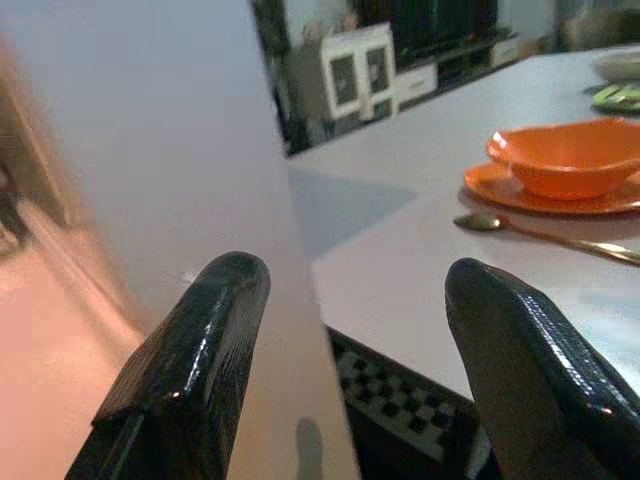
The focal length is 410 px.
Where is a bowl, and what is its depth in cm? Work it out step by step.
Pixel: (621, 67)
Edges: (615, 54), (618, 81)
Size in the image = sqrt((618 - 615)**2 + (81 - 54)**2) = 27 px
True size ~ 5.9 cm
Depth = focal length * true size / size in the image = 410 * 5.9 / 27 = 89.6 cm
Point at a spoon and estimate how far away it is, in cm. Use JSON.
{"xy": [483, 222], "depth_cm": 44.3}
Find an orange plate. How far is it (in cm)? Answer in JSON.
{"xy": [490, 180], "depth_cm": 51.2}
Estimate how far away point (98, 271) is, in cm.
13.5
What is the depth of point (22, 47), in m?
0.109
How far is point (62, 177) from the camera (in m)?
0.121
